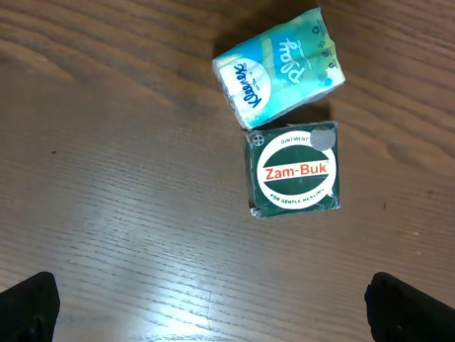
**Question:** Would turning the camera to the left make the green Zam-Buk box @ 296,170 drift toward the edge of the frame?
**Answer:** yes

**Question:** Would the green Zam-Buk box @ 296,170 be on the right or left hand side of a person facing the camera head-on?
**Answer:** left

